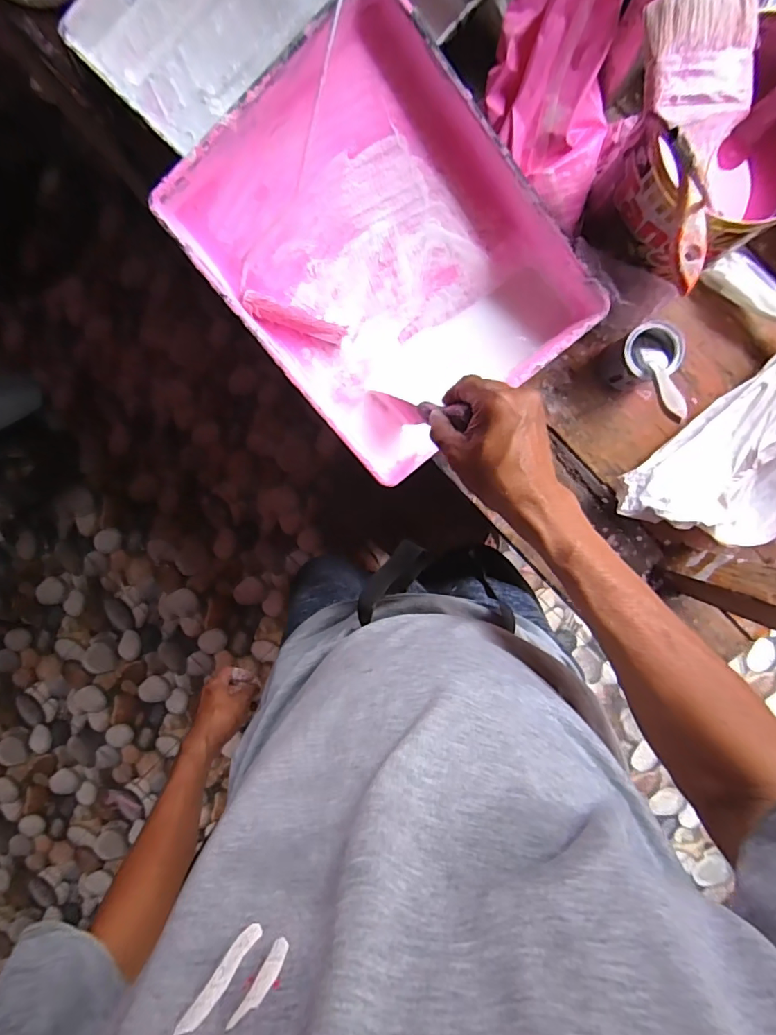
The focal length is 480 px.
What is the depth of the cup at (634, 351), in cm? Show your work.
Edges: (597, 367), (683, 342)
True span parallel to the image plane ≈ 9.4 cm
Span in pixels = √((683 - 597)² + (367 - 342)²) = 90 px
Depth = focal length · true span / span in pixels = 480 · 9.4 / 90 = 50.1 cm
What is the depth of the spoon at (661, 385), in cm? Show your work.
Edges: (648, 348), (682, 422)
True span parallel to the image plane ≈ 7.7 cm
Span in pixels = √((682 - 648)² + (422 - 348)²) = 81 px
Depth = focal length · true span / span in pixels = 480 · 7.7 / 81 = 45.6 cm
